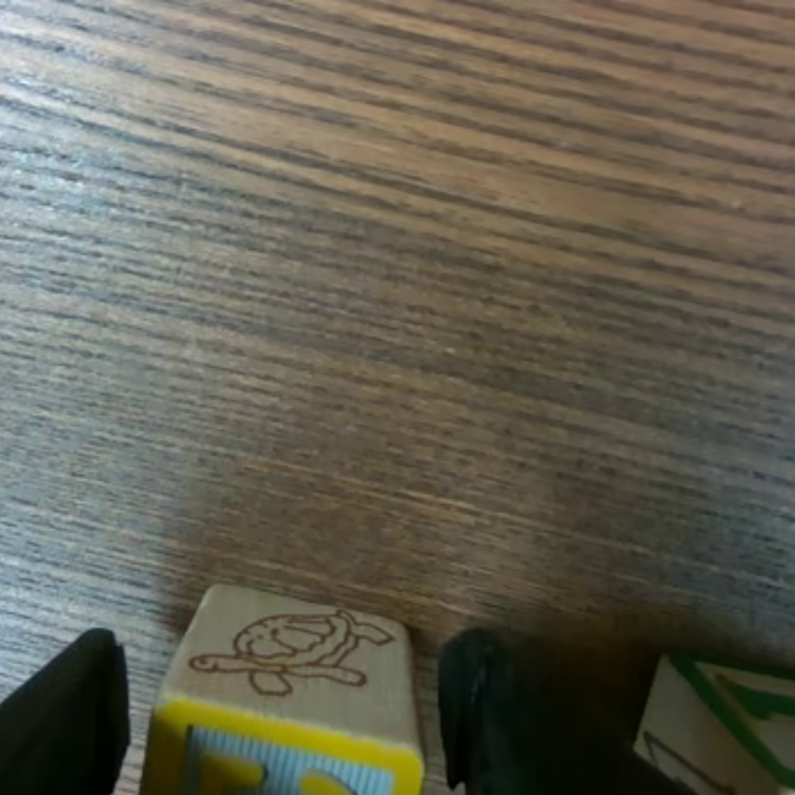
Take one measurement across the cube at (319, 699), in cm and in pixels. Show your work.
Real span ≈ 3.0 cm
Endpoints: (159, 699), (414, 699)
Apparent span = 414 − 159 = 255 px
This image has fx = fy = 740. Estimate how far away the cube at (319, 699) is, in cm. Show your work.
Distance = focal length × real span ÷ apparent span = 740 × 3.0 ÷ 255 = 8.7 cm
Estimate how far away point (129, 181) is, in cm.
10.0
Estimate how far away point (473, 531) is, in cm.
10.3
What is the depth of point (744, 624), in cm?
10.1
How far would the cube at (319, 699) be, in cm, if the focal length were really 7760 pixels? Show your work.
Distance = focal length × real span ÷ apparent span = 7760 × 3.0 ÷ 255 = 91.3 cm
